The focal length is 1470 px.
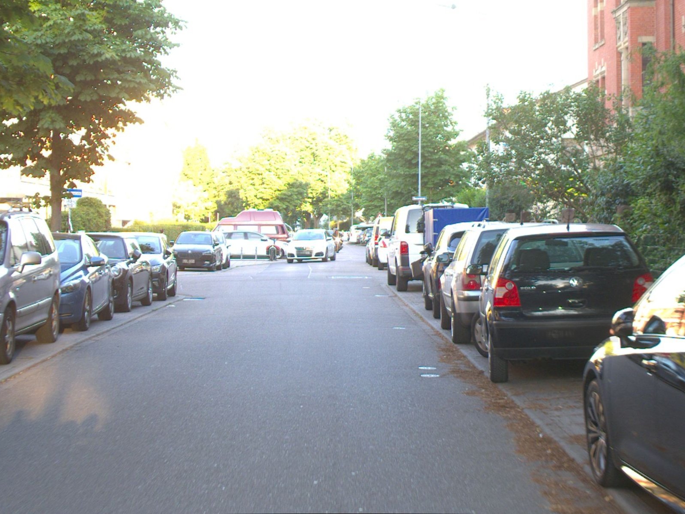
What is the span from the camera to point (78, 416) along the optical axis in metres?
11.8

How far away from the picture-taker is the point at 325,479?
8.83 meters

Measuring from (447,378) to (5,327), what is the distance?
4.68 meters

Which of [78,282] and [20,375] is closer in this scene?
[20,375]

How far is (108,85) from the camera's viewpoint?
29779 millimetres

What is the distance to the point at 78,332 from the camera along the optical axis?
20817 millimetres

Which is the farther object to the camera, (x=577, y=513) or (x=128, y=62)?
(x=128, y=62)

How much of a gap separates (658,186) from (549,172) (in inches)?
630

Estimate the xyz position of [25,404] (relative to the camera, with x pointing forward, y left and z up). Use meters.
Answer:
(12.77, 2.76, -1.28)

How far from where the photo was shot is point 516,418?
1170 centimetres

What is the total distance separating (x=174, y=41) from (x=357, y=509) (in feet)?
77.5

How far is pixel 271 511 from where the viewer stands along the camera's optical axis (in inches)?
311

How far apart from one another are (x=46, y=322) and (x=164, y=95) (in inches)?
636

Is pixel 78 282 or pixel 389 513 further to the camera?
pixel 78 282

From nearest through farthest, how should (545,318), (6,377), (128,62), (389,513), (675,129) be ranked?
1. (389,513)
2. (545,318)
3. (6,377)
4. (675,129)
5. (128,62)

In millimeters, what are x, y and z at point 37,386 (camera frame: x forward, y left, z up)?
(14145, 2947, -1243)

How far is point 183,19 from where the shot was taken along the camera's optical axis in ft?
104

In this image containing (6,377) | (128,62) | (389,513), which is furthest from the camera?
(128,62)

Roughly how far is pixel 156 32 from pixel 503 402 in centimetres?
1926

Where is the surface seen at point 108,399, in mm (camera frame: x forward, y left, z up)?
(12892, 2057, -1247)

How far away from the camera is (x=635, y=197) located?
89.6 feet

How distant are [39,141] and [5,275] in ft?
48.7

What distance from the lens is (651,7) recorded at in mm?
49263
